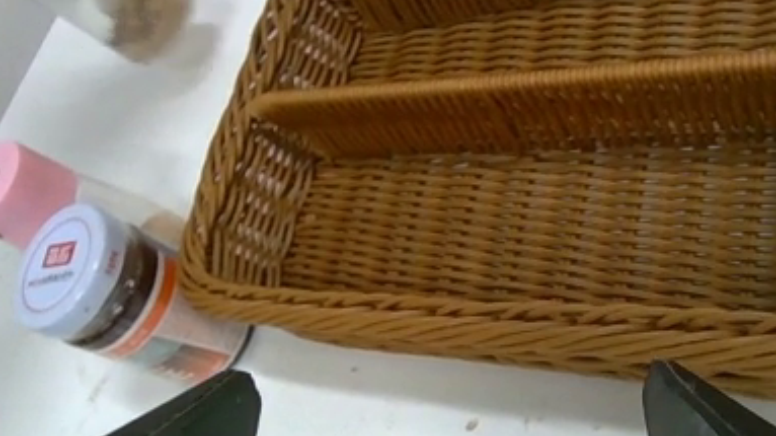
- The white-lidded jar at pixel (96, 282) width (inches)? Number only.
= 2.2
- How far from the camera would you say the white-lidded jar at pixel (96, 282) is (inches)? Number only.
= 13.2
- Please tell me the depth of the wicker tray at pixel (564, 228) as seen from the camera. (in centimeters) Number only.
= 33.2
